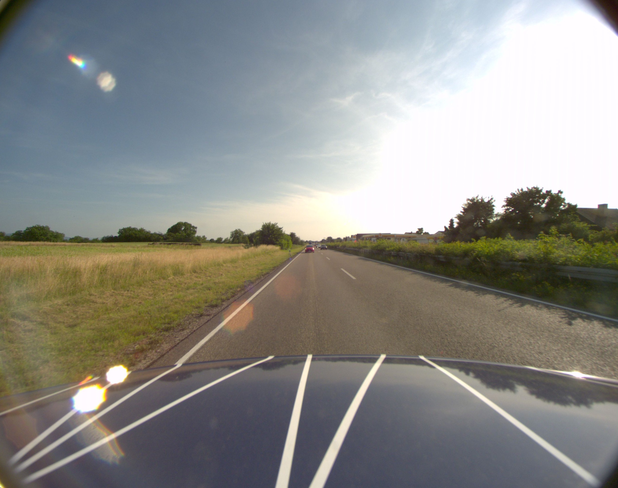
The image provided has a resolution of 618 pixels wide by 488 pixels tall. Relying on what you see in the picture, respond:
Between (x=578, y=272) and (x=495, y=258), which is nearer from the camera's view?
(x=578, y=272)

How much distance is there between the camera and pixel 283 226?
55418 millimetres

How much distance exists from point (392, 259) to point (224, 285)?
1333cm

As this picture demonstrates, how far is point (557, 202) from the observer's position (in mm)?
23616

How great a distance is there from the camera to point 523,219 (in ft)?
84.3

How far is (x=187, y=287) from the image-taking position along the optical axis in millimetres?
9730

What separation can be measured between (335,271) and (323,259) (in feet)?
30.8

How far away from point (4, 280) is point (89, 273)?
2.58m

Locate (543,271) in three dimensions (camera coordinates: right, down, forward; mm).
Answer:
(6541, 711, 6079)

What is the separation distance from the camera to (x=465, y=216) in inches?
1396

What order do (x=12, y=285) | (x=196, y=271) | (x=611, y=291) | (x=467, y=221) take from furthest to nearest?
(x=467, y=221) > (x=196, y=271) > (x=12, y=285) > (x=611, y=291)

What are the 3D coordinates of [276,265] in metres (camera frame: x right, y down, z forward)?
(-2.68, 1.53, 17.53)

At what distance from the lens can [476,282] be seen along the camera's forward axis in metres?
7.79

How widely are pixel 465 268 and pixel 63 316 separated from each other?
13367mm

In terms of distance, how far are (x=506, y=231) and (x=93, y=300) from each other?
128ft

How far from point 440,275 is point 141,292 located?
40.8ft

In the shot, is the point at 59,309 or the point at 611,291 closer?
the point at 611,291

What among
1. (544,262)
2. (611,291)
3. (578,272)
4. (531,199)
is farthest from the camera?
(531,199)

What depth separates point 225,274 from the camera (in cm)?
1321

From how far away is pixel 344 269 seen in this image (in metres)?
13.5

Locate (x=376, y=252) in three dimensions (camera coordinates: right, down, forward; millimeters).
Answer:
(6720, 643, 21857)

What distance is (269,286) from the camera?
891 cm

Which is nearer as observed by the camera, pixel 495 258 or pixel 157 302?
pixel 157 302
